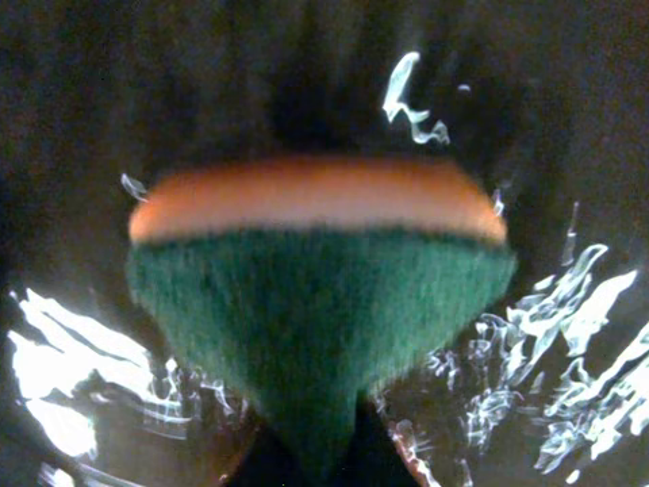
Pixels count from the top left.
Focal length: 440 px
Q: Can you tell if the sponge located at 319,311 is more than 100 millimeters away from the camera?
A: nope
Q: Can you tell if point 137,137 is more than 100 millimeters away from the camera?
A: nope
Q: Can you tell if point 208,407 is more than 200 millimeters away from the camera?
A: nope
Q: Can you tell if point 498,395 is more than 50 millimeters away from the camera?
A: yep
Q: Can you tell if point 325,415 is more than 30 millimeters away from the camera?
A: yep
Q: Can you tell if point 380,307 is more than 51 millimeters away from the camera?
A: yep
